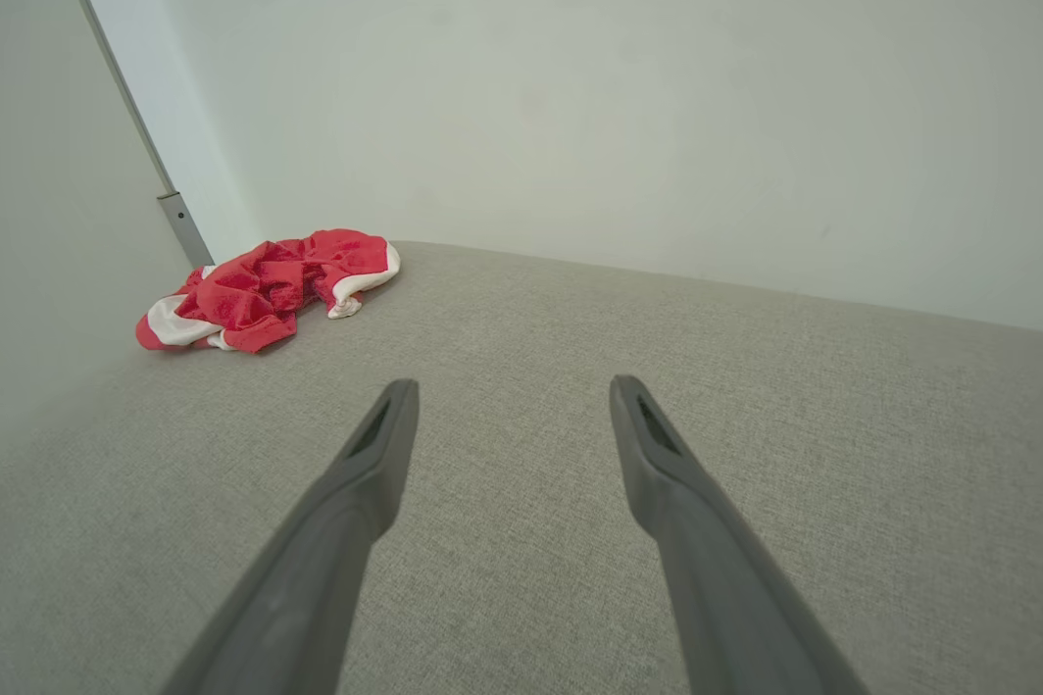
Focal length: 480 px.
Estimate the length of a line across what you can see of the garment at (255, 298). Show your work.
Actual size: about 23.0 cm
Edge pixels: (141, 344), (390, 246)
Apparent size = sqrt((390 - 141)^2 + (344 - 246)^2) = 268 px
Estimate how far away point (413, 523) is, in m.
0.222
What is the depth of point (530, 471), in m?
0.234
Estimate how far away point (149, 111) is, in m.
0.873
